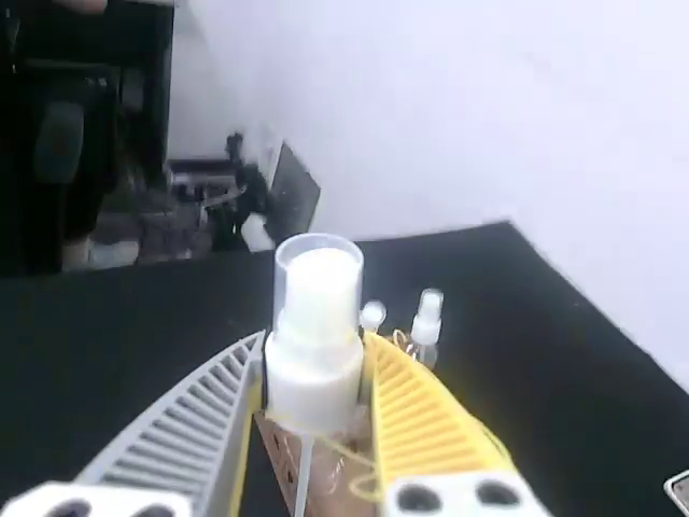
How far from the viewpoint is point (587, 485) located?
47.8 cm

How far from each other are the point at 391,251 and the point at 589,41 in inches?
15.17

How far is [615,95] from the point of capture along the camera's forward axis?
0.65 metres

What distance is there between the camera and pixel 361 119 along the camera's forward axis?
1.15 m

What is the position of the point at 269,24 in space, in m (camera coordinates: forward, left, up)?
(1.440, 0.182, 0.665)

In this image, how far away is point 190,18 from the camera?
1.72 m

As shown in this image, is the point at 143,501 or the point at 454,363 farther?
the point at 454,363

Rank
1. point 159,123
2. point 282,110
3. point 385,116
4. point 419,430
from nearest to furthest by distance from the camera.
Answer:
point 419,430 < point 385,116 < point 282,110 < point 159,123

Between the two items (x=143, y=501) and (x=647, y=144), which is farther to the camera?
(x=647, y=144)

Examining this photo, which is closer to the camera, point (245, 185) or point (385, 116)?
point (385, 116)

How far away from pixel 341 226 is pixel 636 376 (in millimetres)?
832

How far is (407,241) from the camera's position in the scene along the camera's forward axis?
721 mm

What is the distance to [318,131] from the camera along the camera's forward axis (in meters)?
1.33

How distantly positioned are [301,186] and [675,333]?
104.9 cm

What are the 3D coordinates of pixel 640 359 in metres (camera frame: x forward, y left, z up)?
(0.645, -0.405, -0.142)

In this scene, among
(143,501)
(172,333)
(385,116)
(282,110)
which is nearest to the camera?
(143,501)

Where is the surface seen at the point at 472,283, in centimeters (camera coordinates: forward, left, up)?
(68.1, -19.5, -4.5)

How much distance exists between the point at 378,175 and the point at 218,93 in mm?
972

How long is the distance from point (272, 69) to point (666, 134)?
1.13 m

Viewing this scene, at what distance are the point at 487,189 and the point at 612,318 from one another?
0.29 meters

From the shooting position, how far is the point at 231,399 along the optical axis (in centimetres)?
9.8

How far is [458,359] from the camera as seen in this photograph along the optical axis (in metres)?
0.57

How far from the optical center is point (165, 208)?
73.90 inches
